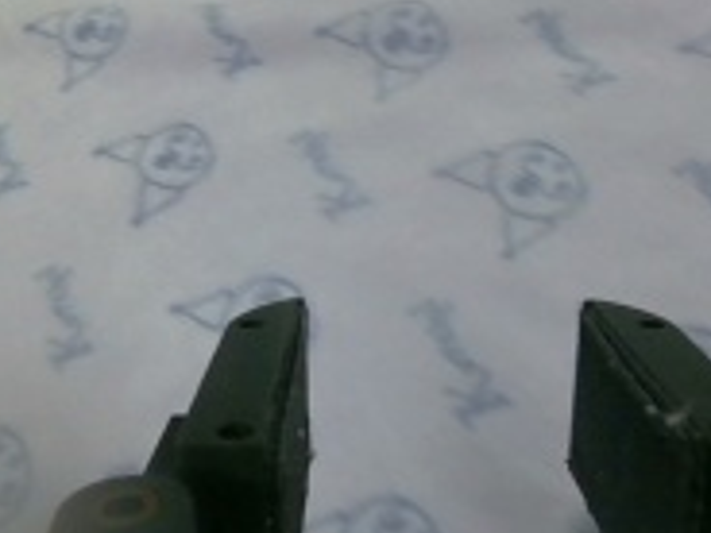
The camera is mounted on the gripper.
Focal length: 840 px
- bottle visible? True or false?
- False
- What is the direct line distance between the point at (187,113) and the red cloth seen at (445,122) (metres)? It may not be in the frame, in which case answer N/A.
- N/A
